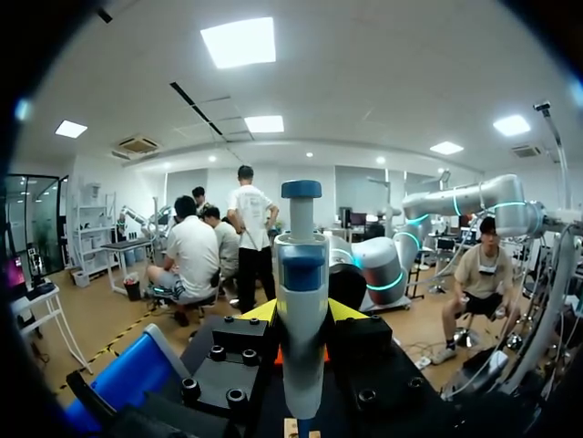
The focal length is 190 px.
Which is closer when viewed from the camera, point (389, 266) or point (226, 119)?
point (389, 266)

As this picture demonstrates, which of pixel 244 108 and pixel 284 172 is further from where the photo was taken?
pixel 284 172

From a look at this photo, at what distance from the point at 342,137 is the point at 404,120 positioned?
134.5cm

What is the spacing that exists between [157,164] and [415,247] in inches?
217.31

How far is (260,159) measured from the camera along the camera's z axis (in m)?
4.648

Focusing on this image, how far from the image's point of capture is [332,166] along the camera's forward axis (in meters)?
5.351

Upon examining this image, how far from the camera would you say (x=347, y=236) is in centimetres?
499.1

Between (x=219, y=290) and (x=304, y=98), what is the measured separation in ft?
9.483

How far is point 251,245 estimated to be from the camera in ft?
6.013

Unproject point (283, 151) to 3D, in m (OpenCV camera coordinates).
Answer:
(-0.380, -1.710, 4.118)

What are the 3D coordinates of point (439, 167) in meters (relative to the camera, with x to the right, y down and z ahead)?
(3.915, -1.705, 4.236)

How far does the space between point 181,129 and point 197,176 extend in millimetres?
2871

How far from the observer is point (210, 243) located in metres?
1.451

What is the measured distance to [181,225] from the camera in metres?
1.349

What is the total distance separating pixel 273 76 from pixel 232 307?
275.5 centimetres

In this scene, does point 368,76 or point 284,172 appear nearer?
point 368,76

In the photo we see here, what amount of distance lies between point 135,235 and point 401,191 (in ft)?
23.074

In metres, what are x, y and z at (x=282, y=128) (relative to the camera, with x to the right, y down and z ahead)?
(-0.301, -1.687, 2.962)

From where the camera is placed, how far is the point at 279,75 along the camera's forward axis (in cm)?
156.6

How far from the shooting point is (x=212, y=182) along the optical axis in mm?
5184

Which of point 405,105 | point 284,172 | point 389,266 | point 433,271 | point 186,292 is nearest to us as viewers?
point 389,266

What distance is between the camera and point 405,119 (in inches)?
92.47

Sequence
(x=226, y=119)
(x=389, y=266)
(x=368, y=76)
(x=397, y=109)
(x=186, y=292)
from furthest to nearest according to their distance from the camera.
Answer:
(x=226, y=119)
(x=397, y=109)
(x=368, y=76)
(x=186, y=292)
(x=389, y=266)
